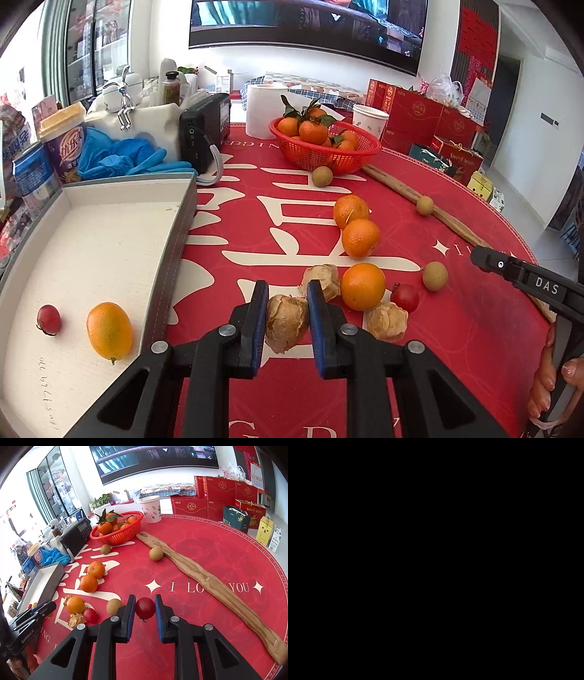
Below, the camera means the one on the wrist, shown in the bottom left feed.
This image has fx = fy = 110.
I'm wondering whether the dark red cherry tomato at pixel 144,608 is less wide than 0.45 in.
No.
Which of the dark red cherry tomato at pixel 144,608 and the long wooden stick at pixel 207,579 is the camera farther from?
long wooden stick
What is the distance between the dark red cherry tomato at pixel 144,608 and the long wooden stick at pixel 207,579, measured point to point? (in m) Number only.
0.107
